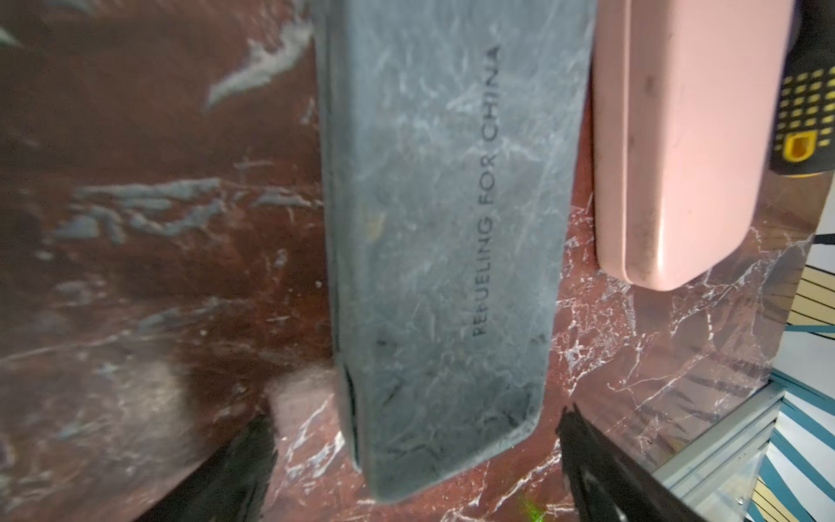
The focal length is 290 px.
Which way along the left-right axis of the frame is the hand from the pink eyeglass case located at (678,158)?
Left.
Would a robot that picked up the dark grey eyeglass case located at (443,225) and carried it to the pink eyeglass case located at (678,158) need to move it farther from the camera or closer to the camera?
Farther.
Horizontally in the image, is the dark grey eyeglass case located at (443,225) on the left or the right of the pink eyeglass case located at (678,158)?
Left.
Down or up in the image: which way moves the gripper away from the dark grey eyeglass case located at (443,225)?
Down.
